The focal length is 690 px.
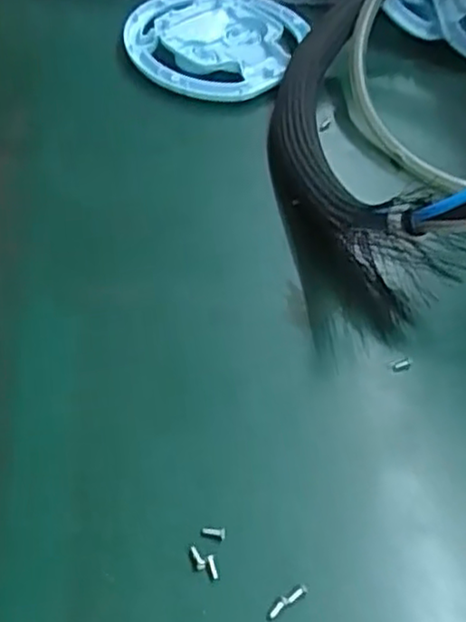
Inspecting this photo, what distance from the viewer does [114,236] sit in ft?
1.000

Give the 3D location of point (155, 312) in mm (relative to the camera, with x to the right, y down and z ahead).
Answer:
(-32, 1, 284)

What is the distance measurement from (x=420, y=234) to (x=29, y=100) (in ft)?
0.690

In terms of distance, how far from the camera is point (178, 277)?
29.6 cm

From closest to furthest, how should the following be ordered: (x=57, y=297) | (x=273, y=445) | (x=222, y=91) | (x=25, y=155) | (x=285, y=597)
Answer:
(x=285, y=597), (x=273, y=445), (x=57, y=297), (x=25, y=155), (x=222, y=91)

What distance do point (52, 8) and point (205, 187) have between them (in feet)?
0.616

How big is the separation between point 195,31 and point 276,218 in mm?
160

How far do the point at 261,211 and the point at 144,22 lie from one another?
6.63 inches

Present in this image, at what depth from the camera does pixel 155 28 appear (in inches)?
15.25

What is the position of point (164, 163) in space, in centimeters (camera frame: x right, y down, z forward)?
(-3.4, -7.3, 33.8)

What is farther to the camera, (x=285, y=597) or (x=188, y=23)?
(x=188, y=23)

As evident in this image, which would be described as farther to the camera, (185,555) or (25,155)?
(25,155)

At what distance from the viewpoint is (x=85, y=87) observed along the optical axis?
0.360 m

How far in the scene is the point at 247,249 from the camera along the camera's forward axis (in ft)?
0.985

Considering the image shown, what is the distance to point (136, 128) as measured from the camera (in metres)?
0.349

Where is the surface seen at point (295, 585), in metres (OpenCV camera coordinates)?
(0.018, 0.081, 0.213)

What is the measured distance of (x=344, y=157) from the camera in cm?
35.4

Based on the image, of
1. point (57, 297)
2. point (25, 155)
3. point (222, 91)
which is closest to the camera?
point (57, 297)

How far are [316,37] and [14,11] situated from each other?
0.598ft

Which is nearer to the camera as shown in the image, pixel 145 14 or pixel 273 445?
pixel 273 445

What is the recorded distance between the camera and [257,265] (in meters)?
0.296

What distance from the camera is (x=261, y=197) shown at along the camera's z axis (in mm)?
316

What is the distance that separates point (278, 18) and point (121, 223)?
180mm
